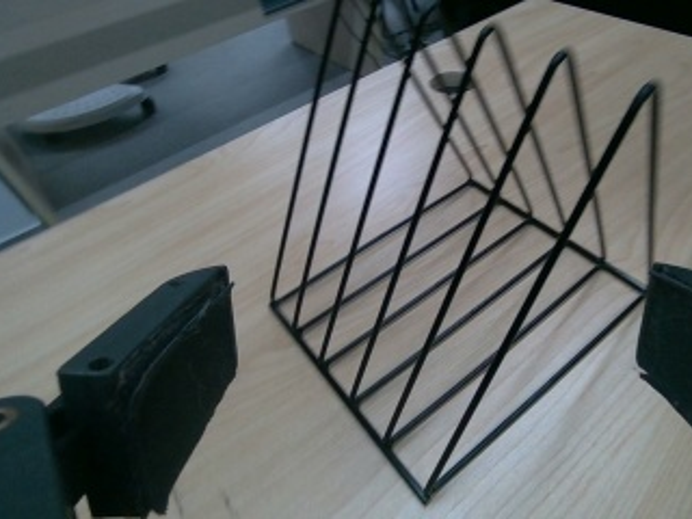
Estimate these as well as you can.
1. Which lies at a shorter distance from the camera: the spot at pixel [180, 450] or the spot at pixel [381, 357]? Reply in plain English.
The spot at pixel [180, 450] is closer.
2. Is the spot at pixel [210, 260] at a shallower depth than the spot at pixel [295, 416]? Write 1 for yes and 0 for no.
0
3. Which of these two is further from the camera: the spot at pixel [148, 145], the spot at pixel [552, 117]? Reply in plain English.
The farther one is the spot at pixel [148, 145].
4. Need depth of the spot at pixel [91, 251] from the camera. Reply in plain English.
Depth: 39.2 cm.
